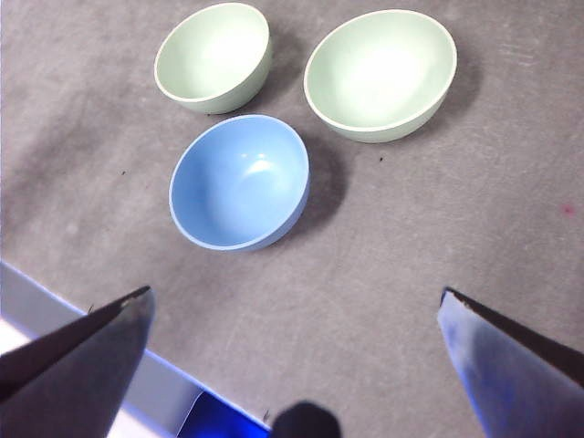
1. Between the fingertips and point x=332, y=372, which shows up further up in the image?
The fingertips
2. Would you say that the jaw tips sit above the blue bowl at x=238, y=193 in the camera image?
No
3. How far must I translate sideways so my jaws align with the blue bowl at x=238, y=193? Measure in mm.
Left by 62 mm
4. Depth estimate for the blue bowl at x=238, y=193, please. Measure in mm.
424 mm
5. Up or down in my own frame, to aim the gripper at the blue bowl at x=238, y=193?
Down
